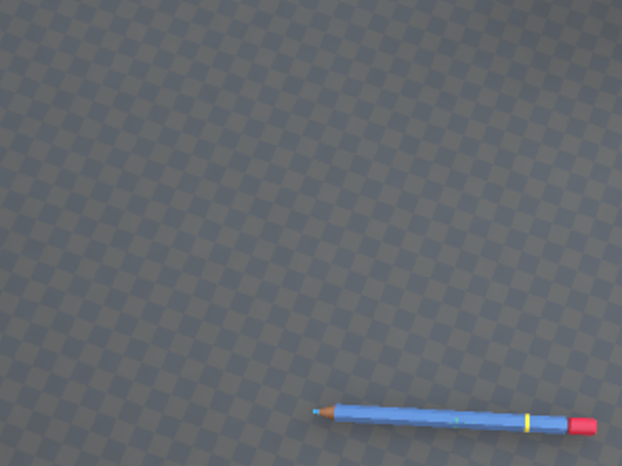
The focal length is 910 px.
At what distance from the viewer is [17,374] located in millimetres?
397

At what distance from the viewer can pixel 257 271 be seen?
0.398 metres

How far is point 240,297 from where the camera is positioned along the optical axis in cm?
39.6

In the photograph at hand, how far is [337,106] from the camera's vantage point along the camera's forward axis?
0.417 m

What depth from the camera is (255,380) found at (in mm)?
384

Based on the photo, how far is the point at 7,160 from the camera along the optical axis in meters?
0.427

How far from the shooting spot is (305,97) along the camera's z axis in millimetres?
420

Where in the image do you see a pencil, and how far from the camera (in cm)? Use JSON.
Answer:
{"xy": [459, 418], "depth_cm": 36.1}

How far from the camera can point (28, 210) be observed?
419 mm
